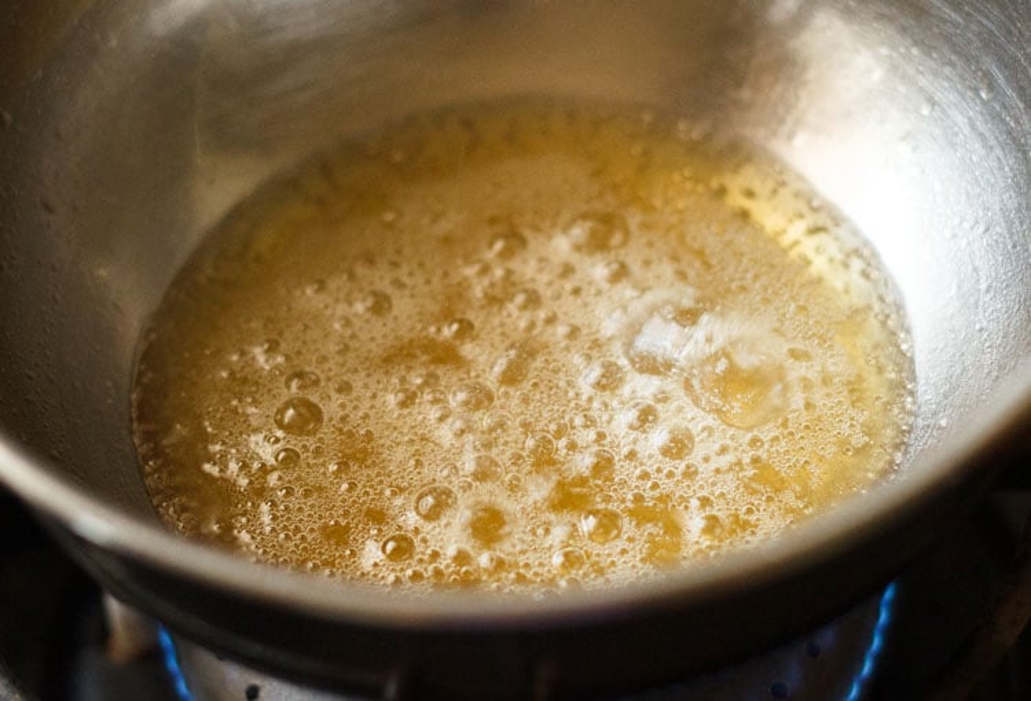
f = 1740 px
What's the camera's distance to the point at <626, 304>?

0.332 m

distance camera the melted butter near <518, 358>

0.324 m

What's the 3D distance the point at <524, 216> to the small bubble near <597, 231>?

0.015 m

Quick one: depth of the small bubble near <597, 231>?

0.347 m

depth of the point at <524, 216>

0.351 m

